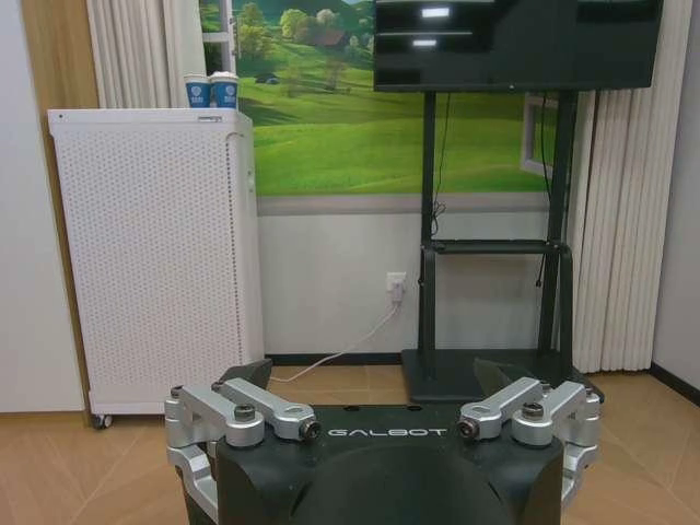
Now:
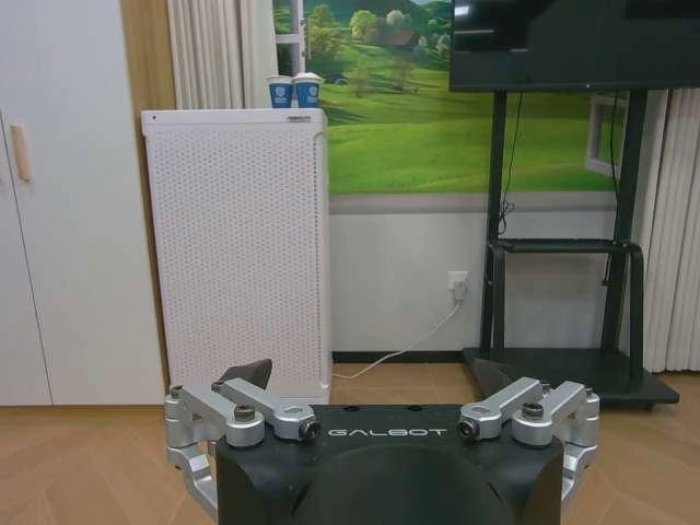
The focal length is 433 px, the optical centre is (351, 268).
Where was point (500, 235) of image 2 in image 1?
[433, 236]
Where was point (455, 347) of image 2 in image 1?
[394, 349]
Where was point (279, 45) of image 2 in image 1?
[208, 44]
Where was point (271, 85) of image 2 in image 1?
[188, 84]
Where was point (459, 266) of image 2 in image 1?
[397, 267]
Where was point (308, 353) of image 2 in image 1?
[229, 357]
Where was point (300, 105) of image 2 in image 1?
[217, 105]
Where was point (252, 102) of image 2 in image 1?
[178, 102]
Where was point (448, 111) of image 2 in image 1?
[381, 111]
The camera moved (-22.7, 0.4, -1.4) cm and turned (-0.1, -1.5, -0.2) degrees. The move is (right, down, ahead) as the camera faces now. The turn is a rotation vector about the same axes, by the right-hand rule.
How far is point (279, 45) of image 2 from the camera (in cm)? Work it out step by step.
In image 1: (208, 44)
Lens distortion: small
Without the rotation = (208, 44) rotated by (0.1, 1.5, 0.2) degrees = (221, 44)
Parallax in x = 221 - 279 = -58 px
Pixels from centre = 221 - 351 = -130 px
Depth = (focal length * move right - pixels from centre * move ahead) / parallax = (433 * (-22.7) - (-130) * (-1.4)) / (-58) = (-9829.1 - 182) / (-58) = -10011.1 / (-58) = 172.6 cm
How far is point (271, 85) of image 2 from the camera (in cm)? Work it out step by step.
In image 1: (188, 84)
Lens distortion: small
Without the rotation = (188, 84) rotated by (0.1, 1.5, 0.2) degrees = (201, 84)
Parallax in x = 201 - 271 = -70 px
Pixels from centre = 201 - 351 = -150 px
Depth = (focal length * move right - pixels from centre * move ahead) / parallax = (433 * (-22.7) - (-150) * (-1.4)) / (-70) = (-9829.1 - 210) / (-70) = -10039.1 / (-70) = 143.4 cm
